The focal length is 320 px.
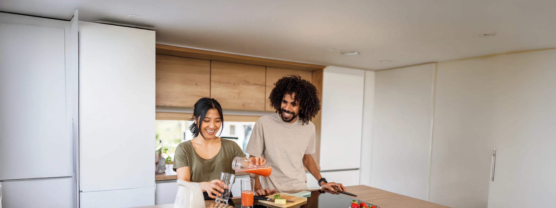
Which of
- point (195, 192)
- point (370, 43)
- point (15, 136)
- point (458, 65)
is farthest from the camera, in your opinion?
point (458, 65)

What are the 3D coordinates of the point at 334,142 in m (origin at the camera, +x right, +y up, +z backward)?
(0.81, -0.55, -4.58)

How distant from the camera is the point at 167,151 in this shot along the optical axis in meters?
4.00

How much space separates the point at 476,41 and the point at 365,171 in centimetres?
259

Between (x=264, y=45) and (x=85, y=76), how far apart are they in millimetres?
1672

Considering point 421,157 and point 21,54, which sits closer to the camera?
point 21,54

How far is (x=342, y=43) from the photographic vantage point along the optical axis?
3182 mm

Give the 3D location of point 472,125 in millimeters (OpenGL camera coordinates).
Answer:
(2181, -239, -3625)

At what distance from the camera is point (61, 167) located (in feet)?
8.70

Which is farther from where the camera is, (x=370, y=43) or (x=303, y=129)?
(x=370, y=43)

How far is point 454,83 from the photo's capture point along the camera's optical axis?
3.85m

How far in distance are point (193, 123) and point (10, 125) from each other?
1.59 meters

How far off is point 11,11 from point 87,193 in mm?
1501

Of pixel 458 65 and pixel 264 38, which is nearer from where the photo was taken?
pixel 264 38

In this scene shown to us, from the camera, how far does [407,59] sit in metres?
3.99

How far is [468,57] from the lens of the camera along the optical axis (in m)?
3.67

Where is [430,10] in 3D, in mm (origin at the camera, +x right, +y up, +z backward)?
(999, 616, -2121)

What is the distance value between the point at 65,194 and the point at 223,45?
197 centimetres

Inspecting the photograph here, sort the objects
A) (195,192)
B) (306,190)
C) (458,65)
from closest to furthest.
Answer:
(195,192) < (306,190) < (458,65)

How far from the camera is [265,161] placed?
5.55 feet

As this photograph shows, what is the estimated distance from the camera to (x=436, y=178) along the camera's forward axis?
4.00 m

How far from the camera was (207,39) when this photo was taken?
3.15m

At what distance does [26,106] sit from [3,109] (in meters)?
0.14
